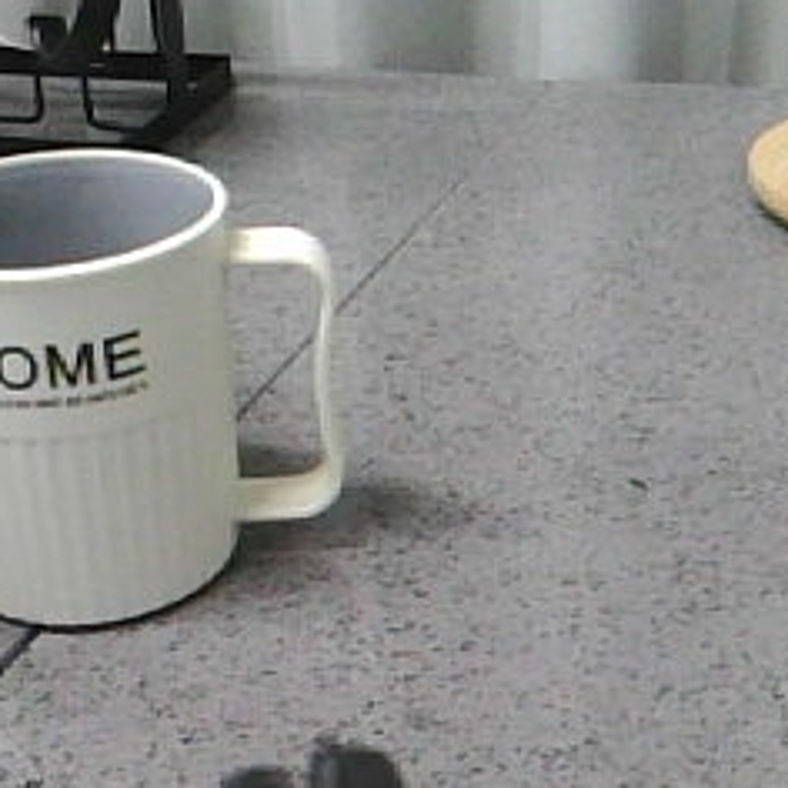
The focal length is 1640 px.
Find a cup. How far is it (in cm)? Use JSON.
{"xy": [61, 275], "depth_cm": 35.2}
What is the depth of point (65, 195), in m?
0.415
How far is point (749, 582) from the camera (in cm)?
40.2
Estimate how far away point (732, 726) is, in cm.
35.5
